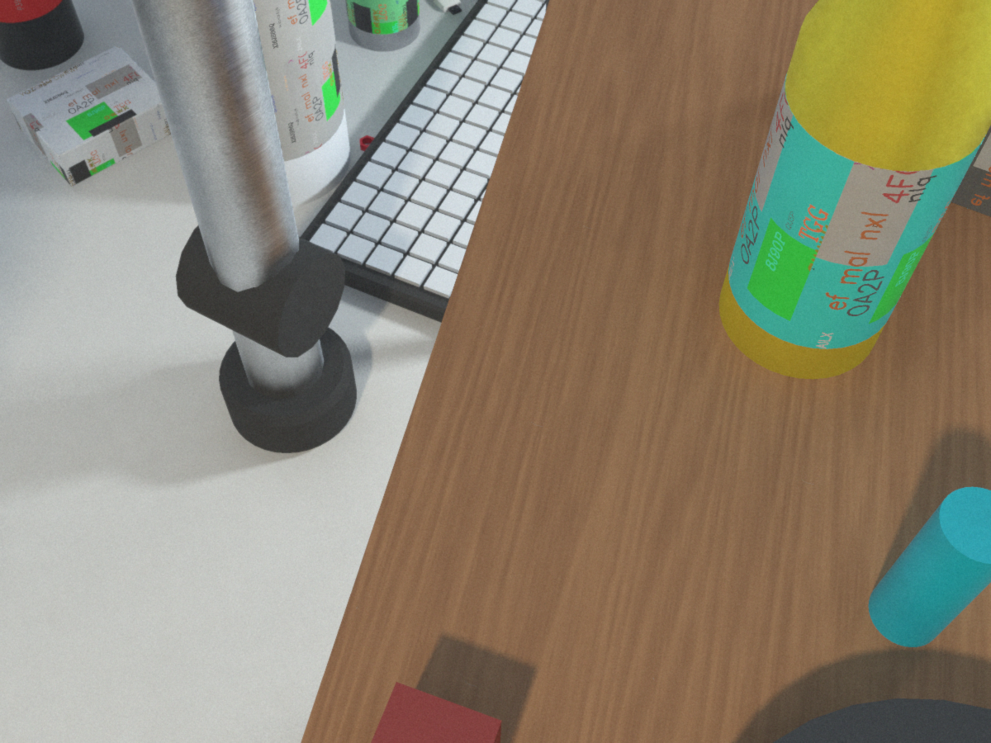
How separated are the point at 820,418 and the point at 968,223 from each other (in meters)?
0.093

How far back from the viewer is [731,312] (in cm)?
30.7

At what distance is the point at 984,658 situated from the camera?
0.261 metres

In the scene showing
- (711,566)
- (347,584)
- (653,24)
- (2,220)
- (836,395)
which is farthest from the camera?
(2,220)

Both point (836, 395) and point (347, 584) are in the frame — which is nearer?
point (836, 395)

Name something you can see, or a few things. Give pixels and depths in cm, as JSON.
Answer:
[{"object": "cylinder", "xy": [936, 571], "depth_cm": 23.2}]

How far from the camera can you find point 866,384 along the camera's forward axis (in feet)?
1.001

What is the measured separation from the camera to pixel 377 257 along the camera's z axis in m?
0.633

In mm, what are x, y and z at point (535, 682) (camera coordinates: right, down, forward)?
(9, 74, 256)

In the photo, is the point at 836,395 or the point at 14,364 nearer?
the point at 836,395

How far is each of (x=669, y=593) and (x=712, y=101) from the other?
0.180 metres

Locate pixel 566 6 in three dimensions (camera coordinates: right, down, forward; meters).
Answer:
(0.026, -0.134, 0.396)

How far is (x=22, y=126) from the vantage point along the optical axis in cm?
69.8

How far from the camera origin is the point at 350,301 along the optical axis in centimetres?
63.6

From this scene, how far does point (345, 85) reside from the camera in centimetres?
73.9

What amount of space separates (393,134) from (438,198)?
0.063 m

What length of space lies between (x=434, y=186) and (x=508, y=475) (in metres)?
0.406

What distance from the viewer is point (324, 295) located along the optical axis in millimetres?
507
